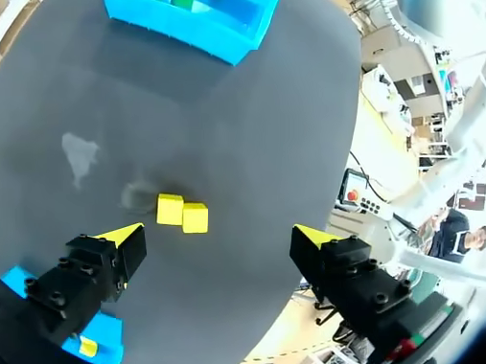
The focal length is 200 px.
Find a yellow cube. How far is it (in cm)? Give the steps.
Location: (194, 211)
Edge pixels: (183, 218), (207, 218)
Size in pixels = 207 - 183 = 24 px
Actual size ~ 2.9 cm
Distance from the camera = focal length * actual size / size in pixels = 200 * 2.9 / 24 = 24.2 cm
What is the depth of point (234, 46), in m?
0.231
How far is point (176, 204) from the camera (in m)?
0.227
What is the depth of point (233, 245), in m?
0.280
